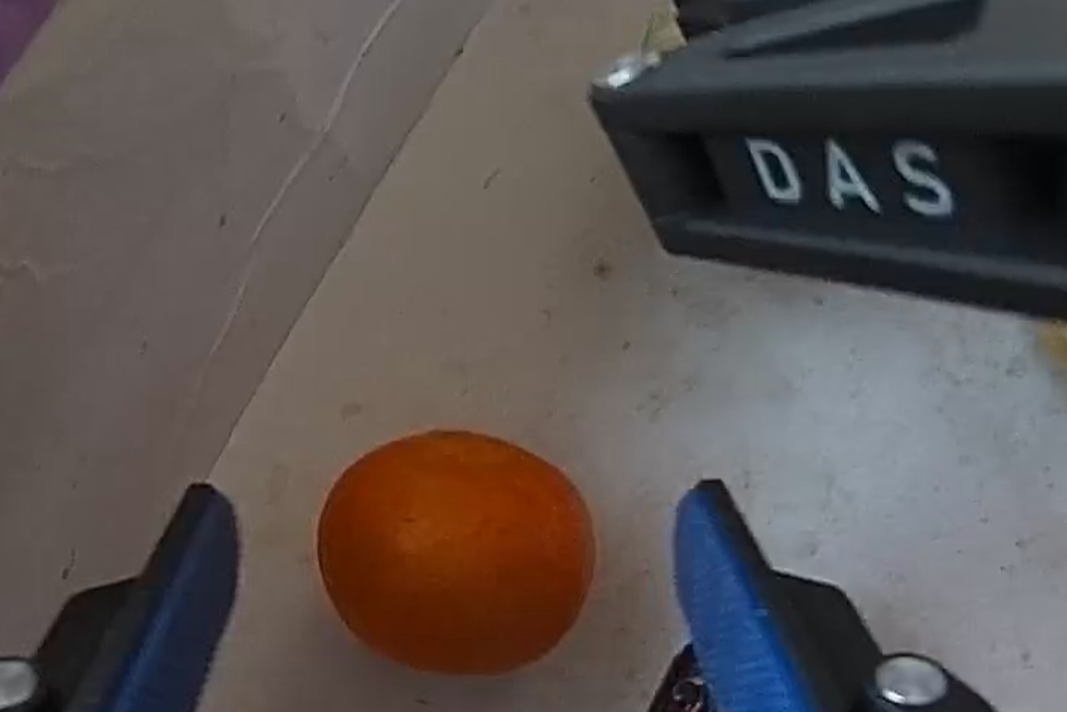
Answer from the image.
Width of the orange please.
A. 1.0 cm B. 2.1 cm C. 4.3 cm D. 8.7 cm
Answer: C.
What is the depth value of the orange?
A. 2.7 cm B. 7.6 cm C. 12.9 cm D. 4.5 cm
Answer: C.
